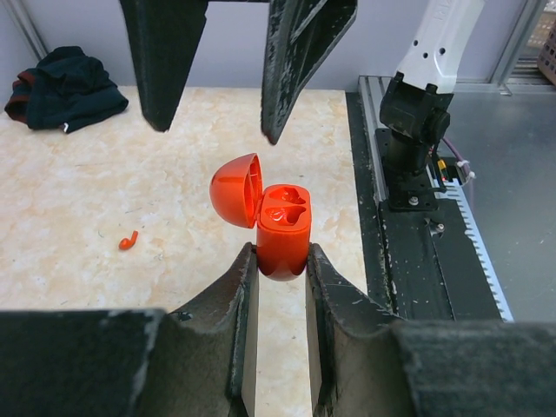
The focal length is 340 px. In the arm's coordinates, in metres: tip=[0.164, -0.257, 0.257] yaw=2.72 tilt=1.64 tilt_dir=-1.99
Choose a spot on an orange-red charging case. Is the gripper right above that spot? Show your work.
Orange-red charging case: pixel (282, 230)
Spot straight below the gripper: (284, 252)
Gap right in the picture ≈ 0.002 m
Gap up in the picture ≈ -0.013 m (measured in the arm's xy plane; from this camera angle, the point appears above the landing spot)
Picture right, in the arm's axes = (cos(yaw), sin(yaw)) = (cos(2.72), sin(2.72)) = (-0.912, 0.409)
Picture up, in the arm's axes = (-sin(yaw), cos(yaw)) = (-0.409, -0.912)
Move = gap right · picture right + gap up · picture up = 0.002 · (-0.912, 0.409) + (-0.013) · (-0.409, -0.912) = (0.003, 0.013) m
New position = tip + move = (0.164, -0.257) + (0.003, 0.013) = (0.167, -0.244) m
Length of the move = √(0.003² + 0.013²) = 0.013 m
Lined up (within 0.02 m)? 0.013 < 0.02, so yes
